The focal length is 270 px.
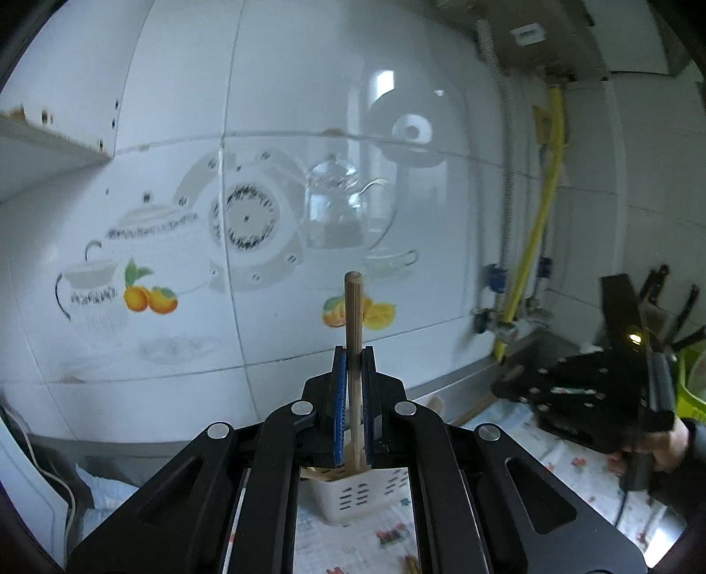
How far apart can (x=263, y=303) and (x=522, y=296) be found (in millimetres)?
459

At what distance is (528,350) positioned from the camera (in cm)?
52.7

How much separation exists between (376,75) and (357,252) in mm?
222

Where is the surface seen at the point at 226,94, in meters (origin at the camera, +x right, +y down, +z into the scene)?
(-0.128, -0.190, 0.199)

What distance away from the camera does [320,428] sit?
0.241 feet

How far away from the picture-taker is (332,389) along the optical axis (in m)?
0.089

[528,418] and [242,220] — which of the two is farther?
[528,418]

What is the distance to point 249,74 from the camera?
7.91 inches

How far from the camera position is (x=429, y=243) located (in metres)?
0.348

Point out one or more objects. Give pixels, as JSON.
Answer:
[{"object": "long wooden stick", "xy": [354, 318]}]

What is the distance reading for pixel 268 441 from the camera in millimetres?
62

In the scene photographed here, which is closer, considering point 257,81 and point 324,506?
point 257,81

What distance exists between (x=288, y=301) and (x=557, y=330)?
2.019 feet

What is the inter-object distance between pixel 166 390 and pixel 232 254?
0.187 meters

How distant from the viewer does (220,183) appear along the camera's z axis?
0.226 m

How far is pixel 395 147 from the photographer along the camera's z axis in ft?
0.958

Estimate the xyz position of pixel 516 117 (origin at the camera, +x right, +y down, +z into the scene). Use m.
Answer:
(0.299, -0.312, 0.369)

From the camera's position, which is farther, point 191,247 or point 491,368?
point 491,368
